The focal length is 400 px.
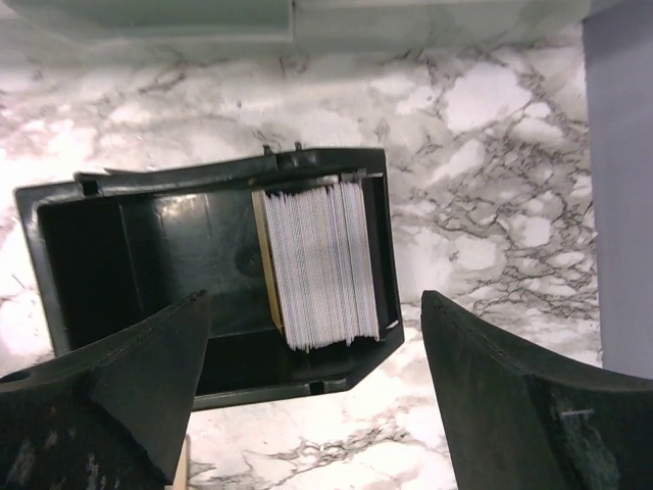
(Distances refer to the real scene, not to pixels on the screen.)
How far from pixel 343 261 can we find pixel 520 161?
0.148 m

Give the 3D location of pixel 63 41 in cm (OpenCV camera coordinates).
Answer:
(-16.0, -12.4, 23.7)

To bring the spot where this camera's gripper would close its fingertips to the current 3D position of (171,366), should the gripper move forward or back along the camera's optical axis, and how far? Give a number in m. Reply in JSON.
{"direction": "back", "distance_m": 0.037}

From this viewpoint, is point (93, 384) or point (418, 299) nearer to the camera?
point (93, 384)

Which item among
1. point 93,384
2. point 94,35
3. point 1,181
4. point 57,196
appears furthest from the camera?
point 1,181

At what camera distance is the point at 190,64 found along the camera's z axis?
0.247m

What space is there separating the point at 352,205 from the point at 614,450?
168 mm

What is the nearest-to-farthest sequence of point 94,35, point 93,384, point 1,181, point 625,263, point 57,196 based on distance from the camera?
point 93,384 → point 57,196 → point 94,35 → point 1,181 → point 625,263

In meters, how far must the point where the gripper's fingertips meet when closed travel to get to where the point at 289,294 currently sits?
0.068

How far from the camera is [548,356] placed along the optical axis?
83mm

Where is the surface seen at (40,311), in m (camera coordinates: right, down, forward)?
(-0.194, 0.043, 0.265)

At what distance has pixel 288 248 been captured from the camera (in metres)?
0.212

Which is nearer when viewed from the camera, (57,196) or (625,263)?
(57,196)

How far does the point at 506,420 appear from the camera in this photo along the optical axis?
7.6 centimetres

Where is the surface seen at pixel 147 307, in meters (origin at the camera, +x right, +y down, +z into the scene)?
(-0.122, 0.040, 0.267)

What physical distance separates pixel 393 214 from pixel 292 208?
86 millimetres

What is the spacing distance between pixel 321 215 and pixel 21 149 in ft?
0.654

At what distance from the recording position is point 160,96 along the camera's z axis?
0.249 metres

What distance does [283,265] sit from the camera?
0.213 m

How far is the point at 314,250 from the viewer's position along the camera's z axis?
212 millimetres

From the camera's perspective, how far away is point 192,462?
287 mm

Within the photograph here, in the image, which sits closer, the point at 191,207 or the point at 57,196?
the point at 57,196

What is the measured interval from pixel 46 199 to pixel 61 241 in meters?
0.024

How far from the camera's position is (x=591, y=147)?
27.0cm

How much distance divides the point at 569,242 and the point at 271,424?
0.247 meters

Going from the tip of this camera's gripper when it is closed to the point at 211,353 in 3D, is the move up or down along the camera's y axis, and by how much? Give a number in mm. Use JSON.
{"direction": "down", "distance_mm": 46}

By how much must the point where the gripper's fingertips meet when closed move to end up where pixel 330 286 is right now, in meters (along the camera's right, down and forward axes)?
(0.006, 0.001, 0.066)
